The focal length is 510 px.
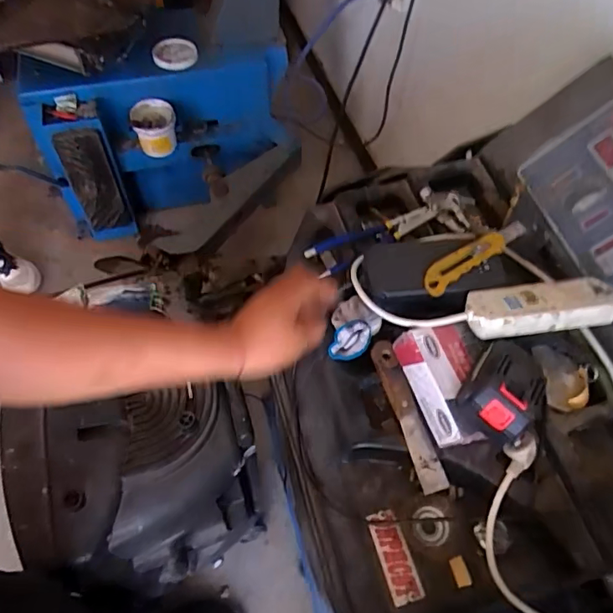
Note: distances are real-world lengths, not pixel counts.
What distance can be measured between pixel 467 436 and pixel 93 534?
0.517 m

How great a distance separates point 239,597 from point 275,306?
39.24 inches

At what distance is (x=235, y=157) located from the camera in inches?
62.14

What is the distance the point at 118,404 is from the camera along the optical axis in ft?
2.549

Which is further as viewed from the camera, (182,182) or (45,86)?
(182,182)

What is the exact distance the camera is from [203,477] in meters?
0.789

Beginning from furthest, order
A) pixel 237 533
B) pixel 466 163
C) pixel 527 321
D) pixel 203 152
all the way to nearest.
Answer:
pixel 203 152 → pixel 237 533 → pixel 466 163 → pixel 527 321

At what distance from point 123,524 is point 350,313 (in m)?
0.441

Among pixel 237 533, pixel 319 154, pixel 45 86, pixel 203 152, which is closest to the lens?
pixel 237 533

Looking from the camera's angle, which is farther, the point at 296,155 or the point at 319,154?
the point at 319,154

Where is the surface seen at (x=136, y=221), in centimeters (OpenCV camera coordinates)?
(-58.9, -29.5, 178.0)

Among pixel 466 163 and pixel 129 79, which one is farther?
pixel 129 79

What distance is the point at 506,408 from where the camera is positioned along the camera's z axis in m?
0.548

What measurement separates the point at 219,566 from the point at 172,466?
628 millimetres

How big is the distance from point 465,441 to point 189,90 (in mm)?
1424

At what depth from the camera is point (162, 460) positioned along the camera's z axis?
0.755 meters

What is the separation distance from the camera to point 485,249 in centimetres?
65.8

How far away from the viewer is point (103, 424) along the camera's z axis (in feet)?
2.487

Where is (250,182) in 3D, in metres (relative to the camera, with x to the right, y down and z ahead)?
(-0.156, -0.345, 1.431)

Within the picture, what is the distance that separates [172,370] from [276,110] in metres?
1.415

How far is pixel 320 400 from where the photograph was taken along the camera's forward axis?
693 mm

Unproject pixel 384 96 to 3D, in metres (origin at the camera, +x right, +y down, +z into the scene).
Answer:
(0.243, -0.652, 1.591)

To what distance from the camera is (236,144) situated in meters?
1.585
